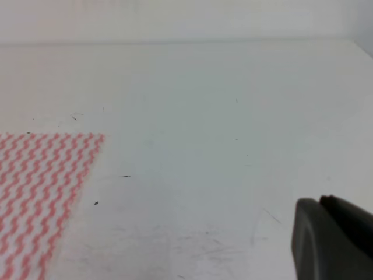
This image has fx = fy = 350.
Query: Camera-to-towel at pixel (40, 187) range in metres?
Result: 0.349 metres
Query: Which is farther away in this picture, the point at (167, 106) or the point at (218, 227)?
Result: the point at (167, 106)
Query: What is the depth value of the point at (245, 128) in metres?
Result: 0.429 metres
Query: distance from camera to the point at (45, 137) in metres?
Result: 0.424 metres
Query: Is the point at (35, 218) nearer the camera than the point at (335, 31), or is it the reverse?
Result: the point at (35, 218)
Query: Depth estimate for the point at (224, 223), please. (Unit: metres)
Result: 0.301 metres
